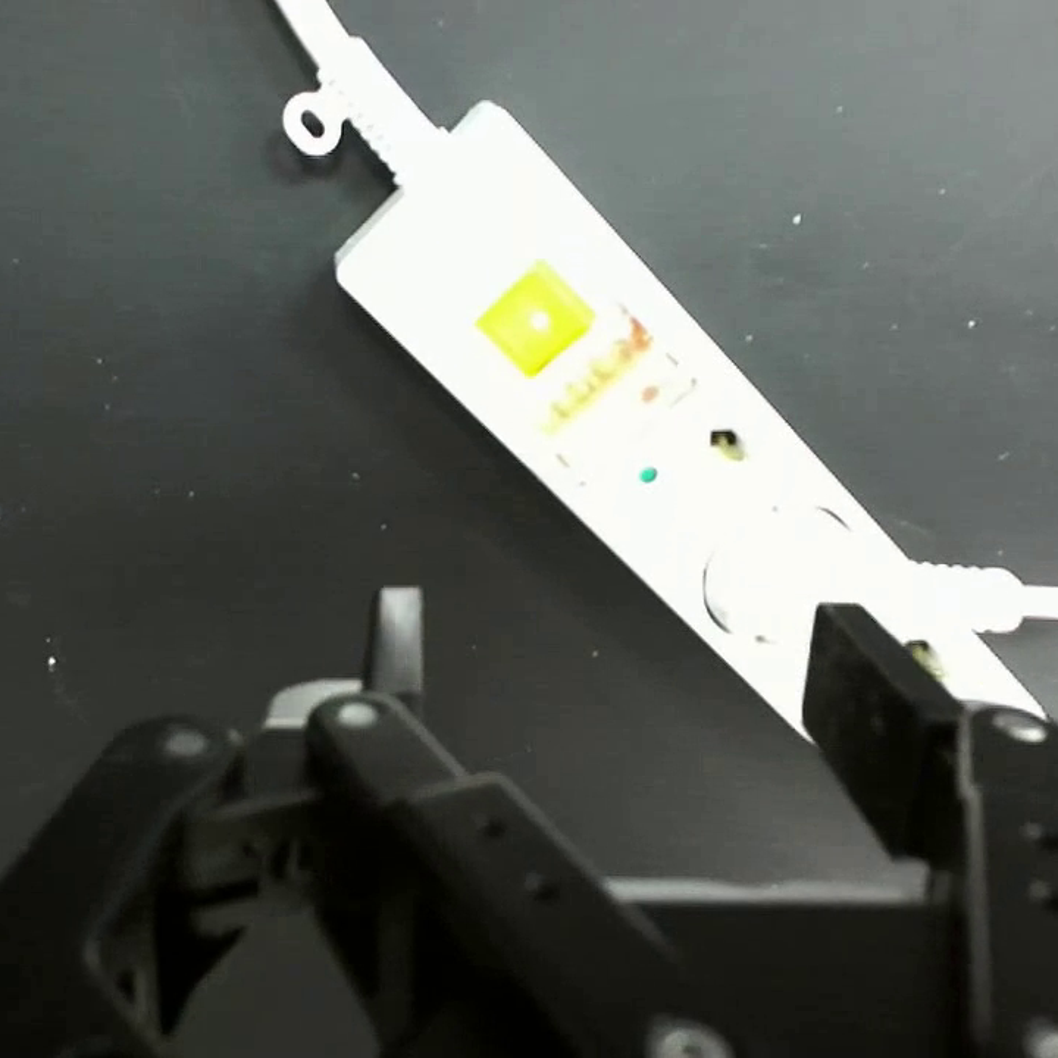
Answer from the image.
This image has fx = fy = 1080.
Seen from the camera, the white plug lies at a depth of 265 millimeters.
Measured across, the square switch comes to 23 millimeters.
